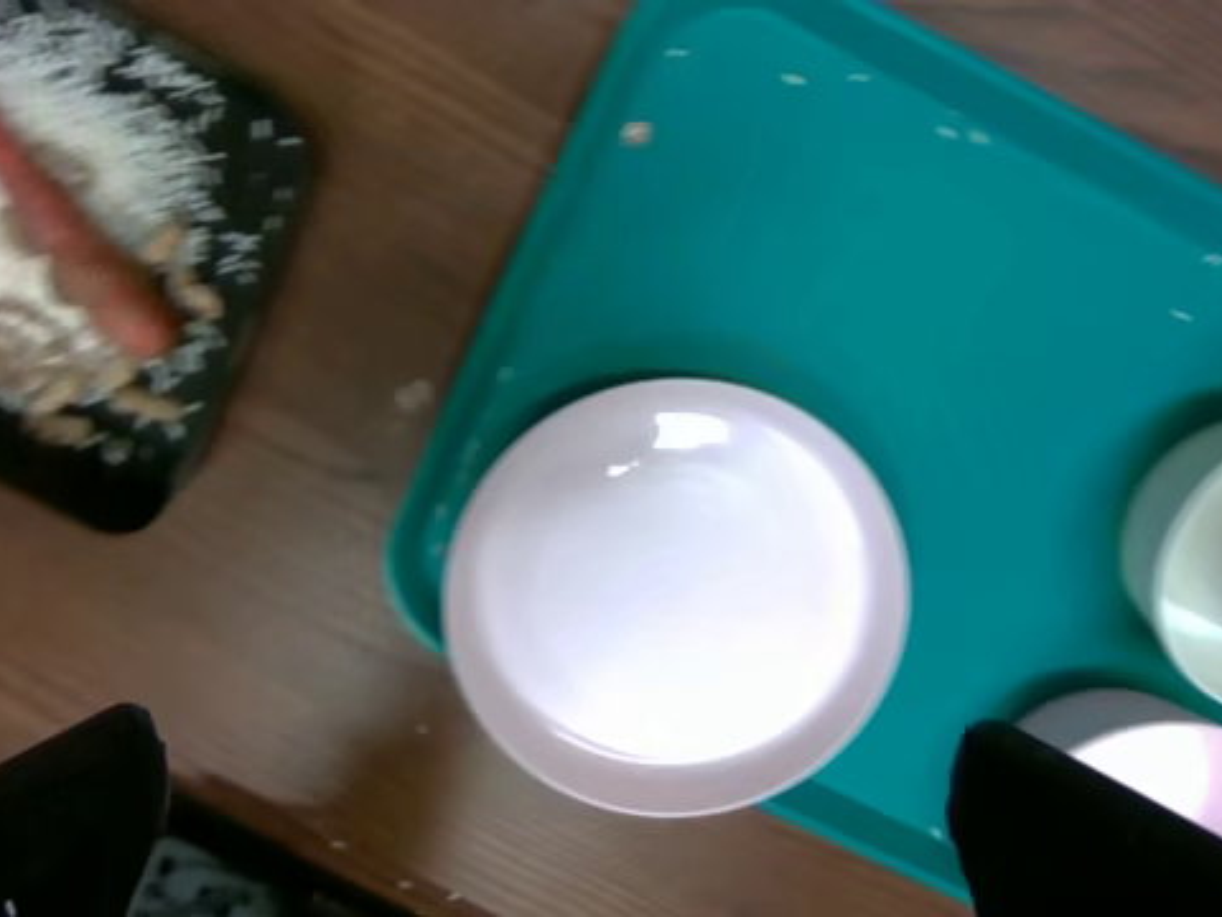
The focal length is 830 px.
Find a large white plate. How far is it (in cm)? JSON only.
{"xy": [678, 561], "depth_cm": 35.1}
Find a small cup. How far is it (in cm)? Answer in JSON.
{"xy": [1187, 762], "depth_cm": 31.6}
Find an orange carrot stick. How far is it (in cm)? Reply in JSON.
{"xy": [103, 281], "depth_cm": 31.9}
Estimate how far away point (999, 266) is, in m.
0.317
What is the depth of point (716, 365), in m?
0.334
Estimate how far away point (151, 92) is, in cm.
32.0
